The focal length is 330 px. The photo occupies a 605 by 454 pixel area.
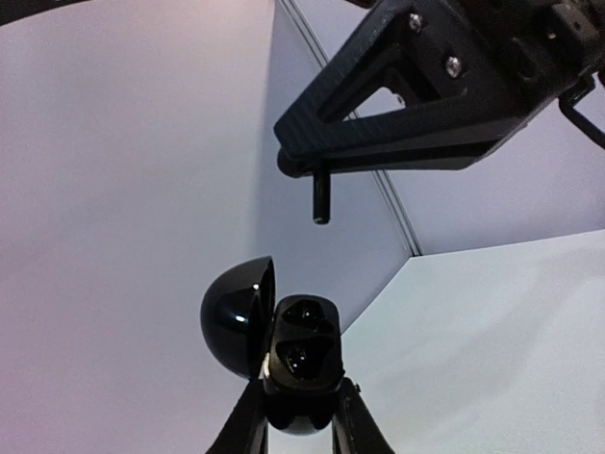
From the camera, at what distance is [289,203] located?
73.3 cm

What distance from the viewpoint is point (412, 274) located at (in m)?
0.856

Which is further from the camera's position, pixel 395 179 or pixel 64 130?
pixel 395 179

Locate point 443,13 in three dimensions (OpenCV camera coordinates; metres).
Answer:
(0.047, -0.070, 0.086)

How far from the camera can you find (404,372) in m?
0.522

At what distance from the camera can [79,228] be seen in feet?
1.503

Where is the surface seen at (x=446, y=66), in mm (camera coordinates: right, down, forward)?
(48, -52, 92)

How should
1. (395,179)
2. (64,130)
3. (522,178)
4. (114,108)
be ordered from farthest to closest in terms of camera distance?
(395,179)
(522,178)
(114,108)
(64,130)

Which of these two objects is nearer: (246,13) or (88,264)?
(88,264)

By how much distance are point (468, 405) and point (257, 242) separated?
491 millimetres

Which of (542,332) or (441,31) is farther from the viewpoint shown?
(542,332)

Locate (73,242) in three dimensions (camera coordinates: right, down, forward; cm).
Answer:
(-37.6, 2.7, 44.9)

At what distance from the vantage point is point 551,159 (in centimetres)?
58.1

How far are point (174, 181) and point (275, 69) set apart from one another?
0.414 m

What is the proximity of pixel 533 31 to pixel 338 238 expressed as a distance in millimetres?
743

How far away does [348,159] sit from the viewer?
11.4cm

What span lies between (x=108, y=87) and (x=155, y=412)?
1.991ft

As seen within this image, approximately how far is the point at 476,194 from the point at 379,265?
32.8cm

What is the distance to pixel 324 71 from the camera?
0.336ft

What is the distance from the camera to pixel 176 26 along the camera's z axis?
615mm

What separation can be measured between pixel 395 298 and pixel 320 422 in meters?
0.751

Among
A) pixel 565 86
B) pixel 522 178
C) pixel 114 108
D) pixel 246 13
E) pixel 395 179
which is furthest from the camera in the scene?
pixel 395 179

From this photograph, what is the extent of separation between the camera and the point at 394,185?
0.947 meters
